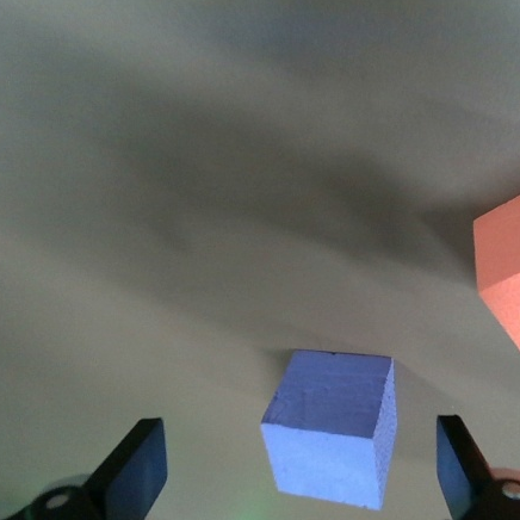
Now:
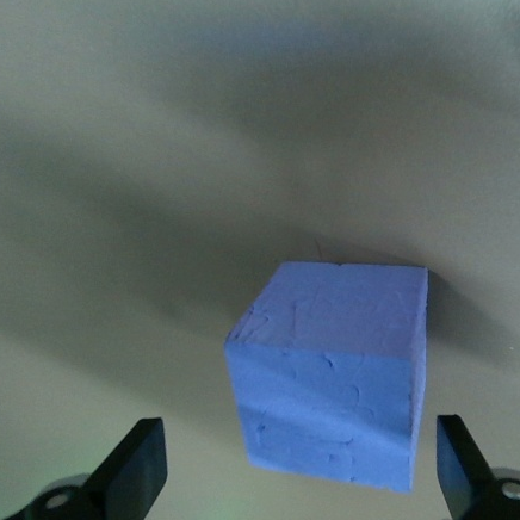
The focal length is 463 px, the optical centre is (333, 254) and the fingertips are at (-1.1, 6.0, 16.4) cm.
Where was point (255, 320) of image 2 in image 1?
[279, 404]
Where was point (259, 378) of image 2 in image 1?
[283, 444]
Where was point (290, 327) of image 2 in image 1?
[301, 411]
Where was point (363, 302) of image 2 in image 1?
[348, 390]
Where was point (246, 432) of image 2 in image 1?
[275, 473]
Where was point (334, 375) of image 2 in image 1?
[329, 445]
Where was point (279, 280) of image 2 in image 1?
[293, 368]
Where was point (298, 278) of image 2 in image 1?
[306, 366]
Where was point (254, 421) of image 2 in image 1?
[280, 467]
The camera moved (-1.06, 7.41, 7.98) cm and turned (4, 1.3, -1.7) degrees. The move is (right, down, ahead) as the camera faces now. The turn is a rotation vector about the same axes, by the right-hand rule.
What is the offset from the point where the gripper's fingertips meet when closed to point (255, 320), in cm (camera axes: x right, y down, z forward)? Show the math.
Same point in image 1: (279, 404)
Lens distortion: small
Without the rotation = (279, 404) rotated by (-4, -1.3, 1.7) degrees = (262, 439)
Disparity in y = 439 - 320 = 119 px
Pixels from centre = 439 - 254 = 185 px
Depth = (focal length * move down - pixels from centre * move ahead) / disparity = (463 * 7.41 - 185 * 7.98) / 119 = (3430.83 - 1476.3) / 119 = 1954.53 / 119 = 16.4 cm
Right of the camera = (x - centre x) * depth / focal length = (255 - 333) * 16.4 / 463 = -2.8 cm
Down from the camera = (y - centre y) * depth / focal length = (320 - 254) * 16.4 / 463 = 2.3 cm
From the fingertips = (right, down, depth) - fingertips = (-2.8, 2.3, 16.4) - (-1.1, 6.0, 16.4) = (-1.7, -3.7, 0.0) cm
Is that point where the fingertips would close? no
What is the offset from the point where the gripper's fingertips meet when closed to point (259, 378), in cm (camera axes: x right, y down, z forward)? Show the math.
Same point in image 1: (283, 444)
Lens distortion: small
Without the rotation = (283, 444) rotated by (-4, -1.3, 1.7) degrees = (264, 482)
Disparity in y = 482 - 378 = 104 px
Pixels from centre = 482 - 254 = 228 px
Depth = (focal length * move down - pixels from centre * move ahead) / disparity = (463 * 7.41 - 228 * 7.98) / 104 = (3430.83 - 1819.44) / 104 = 1611.39 / 104 = 15.5 cm
Right of the camera = (x - centre x) * depth / focal length = (259 - 333) * 15.5 / 463 = -2.5 cm
Down from the camera = (y - centre y) * depth / focal length = (378 - 254) * 15.5 / 463 = 4.2 cm
From the fingertips = (right, down, depth) - fingertips = (-2.5, 4.2, 15.5) - (-1.1, 6.0, 16.4) = (-1.4, -1.8, -0.9) cm
Is that point where the fingertips would close? no
